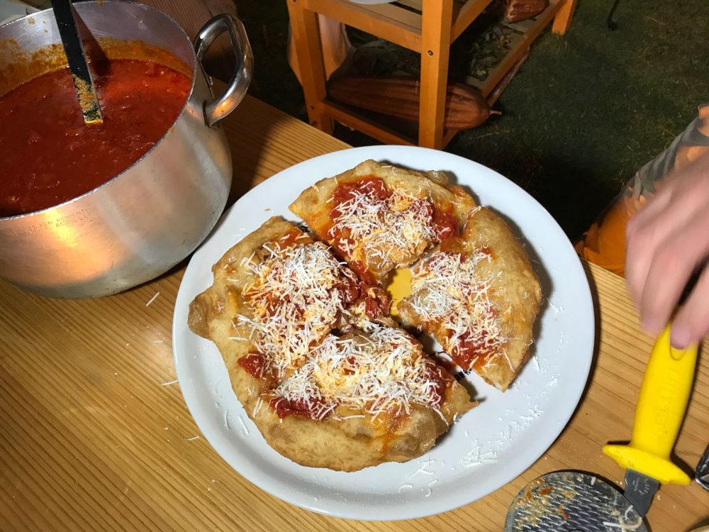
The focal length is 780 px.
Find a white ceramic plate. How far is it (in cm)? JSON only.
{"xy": [476, 433], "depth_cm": 57.0}
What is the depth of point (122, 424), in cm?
61.2
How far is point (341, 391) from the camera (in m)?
0.586
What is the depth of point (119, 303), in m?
0.668
